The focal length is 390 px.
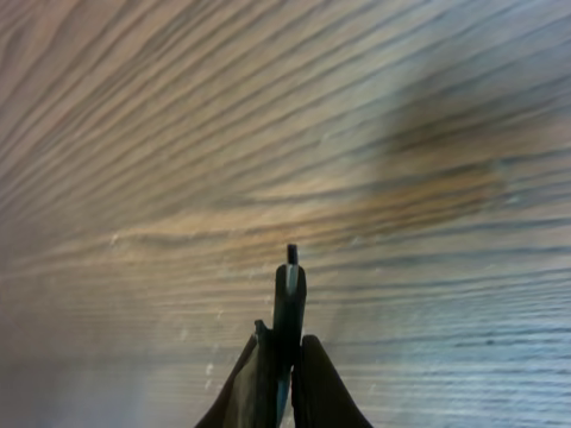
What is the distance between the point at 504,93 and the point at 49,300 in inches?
11.17

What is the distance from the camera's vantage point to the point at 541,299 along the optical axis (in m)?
0.13

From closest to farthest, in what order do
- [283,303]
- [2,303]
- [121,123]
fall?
[283,303]
[121,123]
[2,303]

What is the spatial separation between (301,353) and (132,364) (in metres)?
0.20

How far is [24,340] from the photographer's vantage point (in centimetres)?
28.6

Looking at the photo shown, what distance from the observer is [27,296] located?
0.27 meters

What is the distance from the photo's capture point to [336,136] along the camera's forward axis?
0.489ft

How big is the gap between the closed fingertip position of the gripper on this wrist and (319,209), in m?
0.07

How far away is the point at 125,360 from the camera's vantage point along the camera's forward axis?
0.788ft

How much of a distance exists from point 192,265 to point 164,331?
1.93 inches

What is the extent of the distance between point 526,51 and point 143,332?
22.6 centimetres

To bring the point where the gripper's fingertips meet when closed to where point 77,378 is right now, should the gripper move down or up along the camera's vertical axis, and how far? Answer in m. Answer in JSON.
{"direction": "down", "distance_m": 0.079}

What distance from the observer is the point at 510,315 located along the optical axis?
13.7 centimetres

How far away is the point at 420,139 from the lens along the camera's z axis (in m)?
0.14

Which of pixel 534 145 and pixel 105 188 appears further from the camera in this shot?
pixel 105 188

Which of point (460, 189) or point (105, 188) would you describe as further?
point (105, 188)

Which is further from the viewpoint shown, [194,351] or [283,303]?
[194,351]

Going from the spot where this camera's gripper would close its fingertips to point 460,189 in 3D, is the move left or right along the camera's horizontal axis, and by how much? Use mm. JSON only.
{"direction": "right", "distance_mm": 59}

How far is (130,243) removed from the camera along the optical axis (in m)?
0.21

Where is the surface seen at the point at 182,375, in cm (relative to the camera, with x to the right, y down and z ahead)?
(-5.8, 9.2, 22.0)

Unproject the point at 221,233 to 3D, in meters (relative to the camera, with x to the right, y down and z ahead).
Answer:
(-0.030, 0.009, 0.184)

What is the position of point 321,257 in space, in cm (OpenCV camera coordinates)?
(1.6, 1.8, 16.4)

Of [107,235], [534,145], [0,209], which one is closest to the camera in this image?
[534,145]

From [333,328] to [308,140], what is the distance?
8.2 cm

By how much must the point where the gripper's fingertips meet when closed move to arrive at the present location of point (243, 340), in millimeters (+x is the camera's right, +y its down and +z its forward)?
(-24, 29, 100)

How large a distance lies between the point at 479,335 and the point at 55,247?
0.787 ft

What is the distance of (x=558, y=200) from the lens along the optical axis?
0.400 feet
